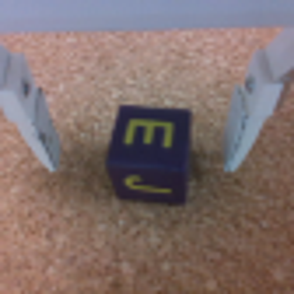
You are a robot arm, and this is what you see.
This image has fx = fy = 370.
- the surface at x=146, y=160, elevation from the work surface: 34 millimeters
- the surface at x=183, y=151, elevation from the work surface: 36 millimeters
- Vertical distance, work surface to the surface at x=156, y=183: 22 millimeters
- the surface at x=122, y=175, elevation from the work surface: 26 millimeters
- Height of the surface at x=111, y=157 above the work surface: 34 millimeters
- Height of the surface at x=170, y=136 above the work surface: 36 millimeters
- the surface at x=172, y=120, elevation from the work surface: 36 millimeters
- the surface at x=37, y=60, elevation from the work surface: 0 millimeters
